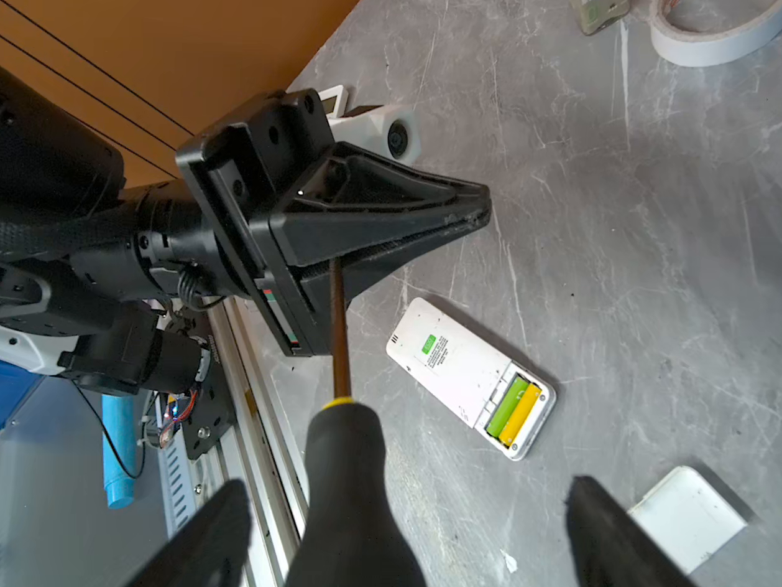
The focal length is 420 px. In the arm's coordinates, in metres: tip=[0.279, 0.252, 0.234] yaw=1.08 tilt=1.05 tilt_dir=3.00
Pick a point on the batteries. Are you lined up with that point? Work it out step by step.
Batteries: at (516, 416)
Spot straight below the gripper: (402, 499)
Error right in the image ≈ -0.033 m, after correcting for the viewing angle (in raw pixels, the point is right of the landing spot)
Error up in the image ≈ 0.046 m
Image right, in the arm's axes = (cos(yaw), sin(yaw)) = (cos(1.08), sin(1.08)) = (0.471, 0.882)
Image up, in the arm's axes = (-sin(yaw), cos(yaw)) = (-0.882, 0.471)
Move = error right × image right + error up × image up = -0.033 × (0.471, 0.882) + 0.046 × (-0.882, 0.471) = (-0.056, -0.007) m
New position = tip + move = (0.279, 0.252) + (-0.056, -0.007) = (0.223, 0.245) m
Length of the move = √((-0.056)² + (-0.007)²) = 0.056 m
Lined up (within 0.02 m)? 0.056 ≥ 0.02, so no
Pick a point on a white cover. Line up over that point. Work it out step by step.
White cover: at (687, 515)
Spot straight below the gripper: (402, 499)
Error right in the image ≈ 0.055 m
Error up in the image ≈ -0.009 m
Image right, in the arm's axes = (cos(yaw), sin(yaw)) = (cos(1.08), sin(1.08)) = (0.471, 0.882)
Image up, in the arm's axes = (-sin(yaw), cos(yaw)) = (-0.882, 0.471)
Move = error right × image right + error up × image up = 0.055 × (0.471, 0.882) + (-0.009) × (-0.882, 0.471) = (0.034, 0.044) m
New position = tip + move = (0.279, 0.252) + (0.034, 0.044) = (0.313, 0.296) m
Length of the move = √(0.034² + 0.044²) = 0.056 m
Lined up already (within 0.02 m)? 0.056 ≥ 0.02, so no
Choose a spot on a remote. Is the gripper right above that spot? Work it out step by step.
Remote: at (450, 363)
Spot straight below the gripper: (402, 499)
Error right in the image ≈ -0.078 m, after correcting for the viewing angle (in raw pixels, the point is right of the landing spot)
Error up in the image ≈ 0.087 m
Image right, in the arm's axes = (cos(yaw), sin(yaw)) = (cos(1.08), sin(1.08)) = (0.471, 0.882)
Image up, in the arm's axes = (-sin(yaw), cos(yaw)) = (-0.882, 0.471)
Move = error right × image right + error up × image up = -0.078 × (0.471, 0.882) + 0.087 × (-0.882, 0.471) = (-0.113, -0.028) m
New position = tip + move = (0.279, 0.252) + (-0.113, -0.028) = (0.166, 0.224) m
Length of the move = √((-0.113)² + (-0.028)²) = 0.116 m
Lined up (within 0.02 m)? 0.116 ≥ 0.02, so no
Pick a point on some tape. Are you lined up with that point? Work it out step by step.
Tape: at (721, 45)
Spot straight below the gripper: (402, 499)
Error right in the image ≈ 0.153 m
Error up in the image ≈ 0.272 m
Image right, in the arm's axes = (cos(yaw), sin(yaw)) = (cos(1.08), sin(1.08)) = (0.471, 0.882)
Image up, in the arm's axes = (-sin(yaw), cos(yaw)) = (-0.882, 0.471)
Move = error right × image right + error up × image up = 0.153 × (0.471, 0.882) + 0.272 × (-0.882, 0.471) = (-0.168, 0.263) m
New position = tip + move = (0.279, 0.252) + (-0.168, 0.263) = (0.111, 0.515) m
Length of the move = √((-0.168)² + 0.263²) = 0.312 m
Lined up (within 0.02 m)? 0.312 ≥ 0.02, so no
